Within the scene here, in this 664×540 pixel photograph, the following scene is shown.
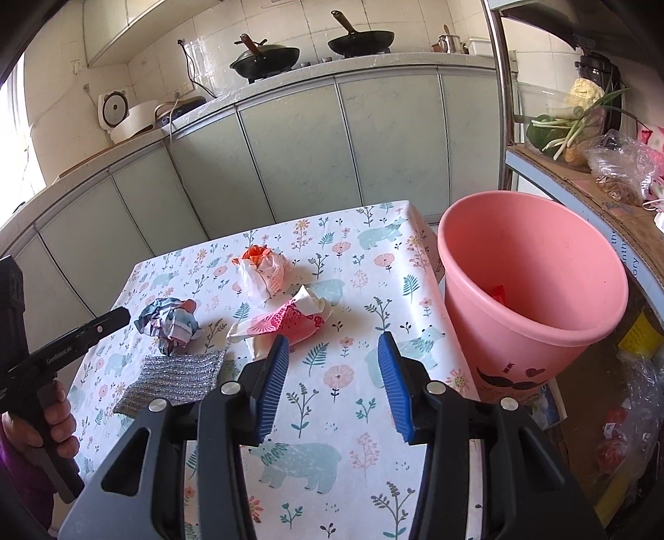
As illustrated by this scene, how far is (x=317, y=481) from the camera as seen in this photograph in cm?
12.5

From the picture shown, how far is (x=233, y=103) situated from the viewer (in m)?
0.781

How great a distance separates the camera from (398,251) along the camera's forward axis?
27.8 cm

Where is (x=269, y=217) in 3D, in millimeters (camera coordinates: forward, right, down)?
(1127, -291, -257)

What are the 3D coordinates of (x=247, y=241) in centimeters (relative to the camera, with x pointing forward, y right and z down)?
(36.9, -13.0, -4.9)

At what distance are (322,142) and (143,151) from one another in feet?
2.439

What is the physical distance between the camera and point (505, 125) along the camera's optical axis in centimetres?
41.5

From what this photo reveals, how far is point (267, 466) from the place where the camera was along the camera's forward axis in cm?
13.8

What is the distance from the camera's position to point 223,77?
3.629 ft

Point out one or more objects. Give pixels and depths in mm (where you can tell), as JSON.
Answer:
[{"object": "paper ball", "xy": [170, 322], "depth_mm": 215}, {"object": "pink bucket", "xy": [535, 332], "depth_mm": 130}, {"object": "metal shelf rack", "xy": [581, 183]}, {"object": "red wrapper", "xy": [498, 293], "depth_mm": 334}]

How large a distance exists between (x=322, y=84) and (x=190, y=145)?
0.610m

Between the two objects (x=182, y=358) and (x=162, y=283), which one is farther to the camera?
(x=162, y=283)

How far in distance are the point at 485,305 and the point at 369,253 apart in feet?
0.519

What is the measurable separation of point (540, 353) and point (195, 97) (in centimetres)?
150.2

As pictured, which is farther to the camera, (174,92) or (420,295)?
(174,92)

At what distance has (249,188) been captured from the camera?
3.376 feet

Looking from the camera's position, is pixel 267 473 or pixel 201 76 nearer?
pixel 267 473

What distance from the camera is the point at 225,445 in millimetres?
51
